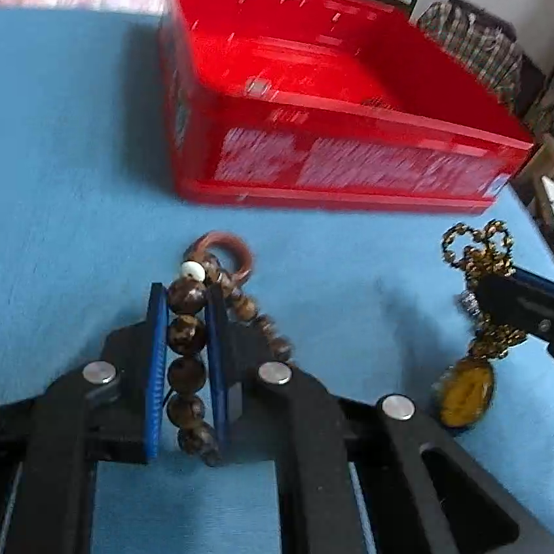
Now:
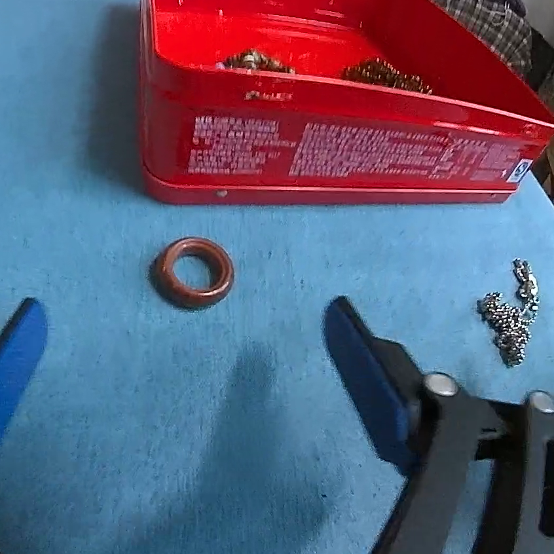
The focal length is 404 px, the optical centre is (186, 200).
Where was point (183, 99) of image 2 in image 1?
[216, 116]
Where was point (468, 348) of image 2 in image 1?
[450, 334]
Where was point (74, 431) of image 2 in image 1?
hidden
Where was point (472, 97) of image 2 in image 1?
[456, 120]
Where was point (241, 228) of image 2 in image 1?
[257, 226]
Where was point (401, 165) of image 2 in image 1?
[391, 177]
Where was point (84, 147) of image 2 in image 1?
[118, 153]
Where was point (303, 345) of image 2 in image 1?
[311, 323]
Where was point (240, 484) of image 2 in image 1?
hidden
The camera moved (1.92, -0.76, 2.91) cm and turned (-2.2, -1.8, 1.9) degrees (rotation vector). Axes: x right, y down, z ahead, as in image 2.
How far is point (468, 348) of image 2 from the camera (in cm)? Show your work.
Match in image 1: (450, 334)
Lens distortion: too large to triangulate
Estimated depth ≈ 14.0 cm
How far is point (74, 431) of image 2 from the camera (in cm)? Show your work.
Match in image 1: hidden, so can't triangulate
Estimated depth ≈ 10.9 cm
